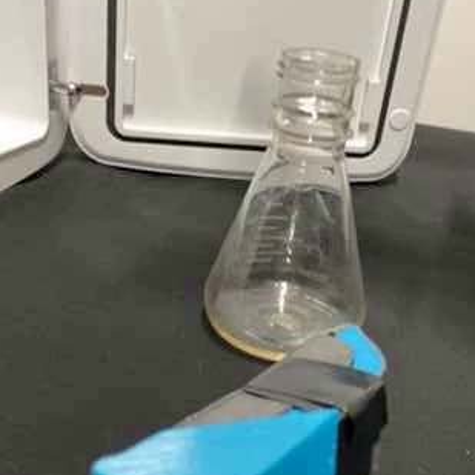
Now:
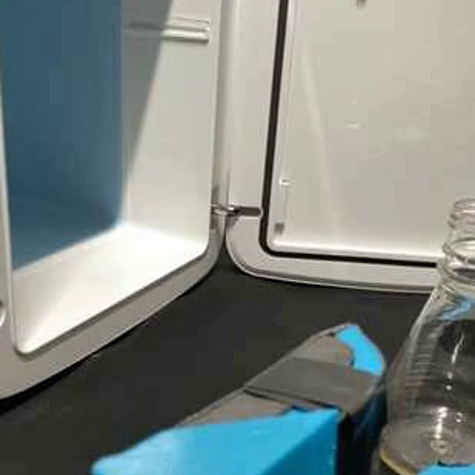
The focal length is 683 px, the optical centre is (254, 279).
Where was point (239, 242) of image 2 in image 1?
[84, 125]
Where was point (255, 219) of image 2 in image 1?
[100, 99]
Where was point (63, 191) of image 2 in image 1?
out of view
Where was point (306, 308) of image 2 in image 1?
[159, 195]
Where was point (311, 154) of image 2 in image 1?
[158, 25]
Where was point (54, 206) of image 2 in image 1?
out of view
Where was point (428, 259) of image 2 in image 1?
hidden
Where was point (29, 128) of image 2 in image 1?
out of view
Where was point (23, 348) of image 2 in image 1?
out of view
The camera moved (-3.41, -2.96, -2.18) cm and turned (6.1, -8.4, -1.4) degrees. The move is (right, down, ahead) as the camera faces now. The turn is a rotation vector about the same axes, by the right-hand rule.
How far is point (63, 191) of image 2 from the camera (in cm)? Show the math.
Match in image 1: out of view, so can't triangulate
Depth ≈ 58.2 cm
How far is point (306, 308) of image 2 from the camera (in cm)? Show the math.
Match in image 1: (159, 195)
Lens distortion: small
Corrected for the turn = (159, 195) rotated by (-6.1, 8.4, 1.4) degrees = (261, 268)
Parallax in x = 261 − 306 = -45 px
Pixels from centre = 261 − 254 = 7 px
Depth = (focal length × move right − pixels from centre × move ahead) / parallax = (683 × (-3.41) − 7 × (-2.18)) / (-45) = (-2329.03 − (-15.26)) / (-45) = -2313.77 / (-45) = 51.4 cm
